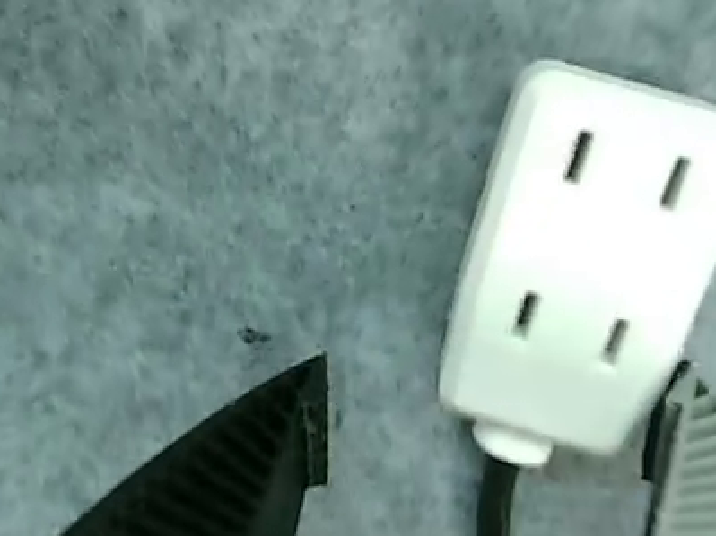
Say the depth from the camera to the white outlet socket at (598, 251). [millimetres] Roughly 106 millimetres.
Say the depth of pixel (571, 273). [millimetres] Roughly 107 millimetres.
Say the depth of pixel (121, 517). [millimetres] Roughly 94 millimetres.
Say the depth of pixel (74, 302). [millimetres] Roughly 142 millimetres.
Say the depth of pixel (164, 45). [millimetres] Roughly 129 millimetres.
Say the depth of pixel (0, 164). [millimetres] Roughly 138 millimetres.
